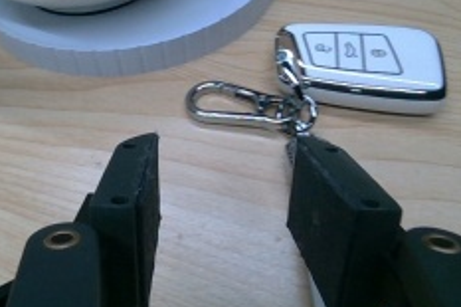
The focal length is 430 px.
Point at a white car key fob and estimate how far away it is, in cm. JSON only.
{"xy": [365, 66], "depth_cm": 17.0}
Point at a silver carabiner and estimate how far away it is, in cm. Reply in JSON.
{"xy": [277, 111], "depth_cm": 17.3}
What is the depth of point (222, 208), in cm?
15.5
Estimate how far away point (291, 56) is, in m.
0.179
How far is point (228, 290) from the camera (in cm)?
13.7
